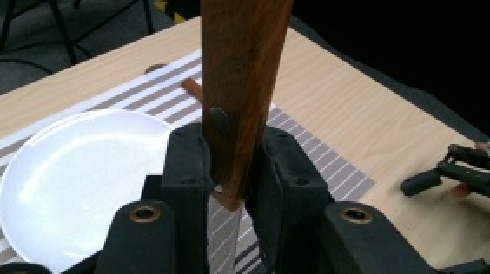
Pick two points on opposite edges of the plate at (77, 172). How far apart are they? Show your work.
Real size ≈ 18.4 cm
Edge pixels: (17, 252), (128, 112)
Size in the image = √((128 - 17)² + (252 - 112)²) = 179 px
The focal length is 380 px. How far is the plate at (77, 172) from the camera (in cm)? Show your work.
Depth = focal length × real size / size in the image = 380 × 18.4 / 179 = 39.1 cm
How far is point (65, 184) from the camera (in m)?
0.38
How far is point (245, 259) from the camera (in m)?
0.35
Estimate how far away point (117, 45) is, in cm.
154.1
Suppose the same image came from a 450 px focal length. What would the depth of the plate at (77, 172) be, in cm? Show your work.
Depth = focal length × real size / size in the image = 450 × 18.4 / 179 = 46.3 cm
